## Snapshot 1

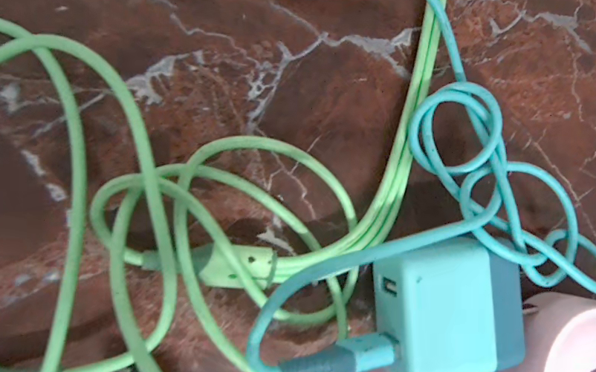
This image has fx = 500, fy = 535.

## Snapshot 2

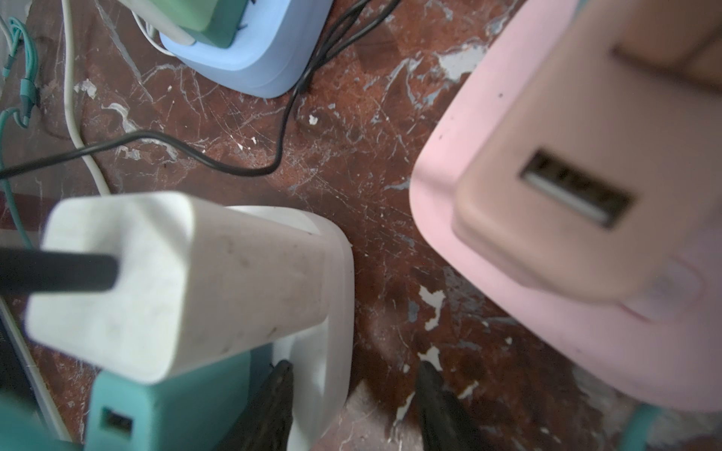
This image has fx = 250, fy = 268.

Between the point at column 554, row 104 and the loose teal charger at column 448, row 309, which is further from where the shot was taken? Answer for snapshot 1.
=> That would be the point at column 554, row 104.
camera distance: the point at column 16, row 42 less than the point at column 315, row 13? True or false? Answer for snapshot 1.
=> true
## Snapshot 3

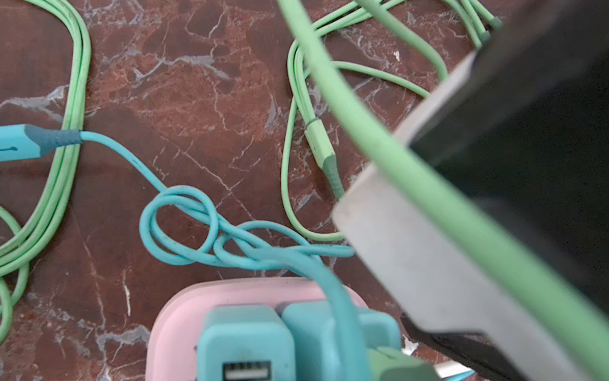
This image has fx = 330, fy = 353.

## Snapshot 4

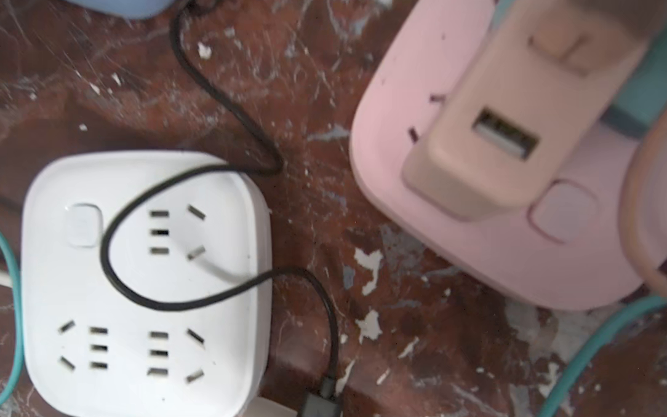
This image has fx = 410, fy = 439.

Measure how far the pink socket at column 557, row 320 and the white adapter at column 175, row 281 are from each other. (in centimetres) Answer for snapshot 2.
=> approx 9.1 cm
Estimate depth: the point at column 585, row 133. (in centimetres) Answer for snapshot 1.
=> Its depth is about 20.8 cm.
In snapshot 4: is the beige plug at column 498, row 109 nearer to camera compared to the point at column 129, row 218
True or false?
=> true
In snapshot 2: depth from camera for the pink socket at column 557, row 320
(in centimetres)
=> Maybe 6.9 cm.
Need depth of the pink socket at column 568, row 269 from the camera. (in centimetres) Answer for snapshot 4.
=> The pink socket at column 568, row 269 sits about 13.9 cm away.
